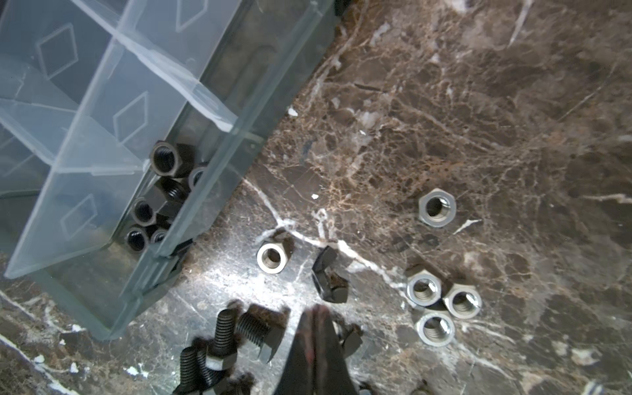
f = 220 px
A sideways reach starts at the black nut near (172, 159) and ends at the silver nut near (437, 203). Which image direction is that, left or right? right
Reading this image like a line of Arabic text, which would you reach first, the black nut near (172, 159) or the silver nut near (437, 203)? the silver nut
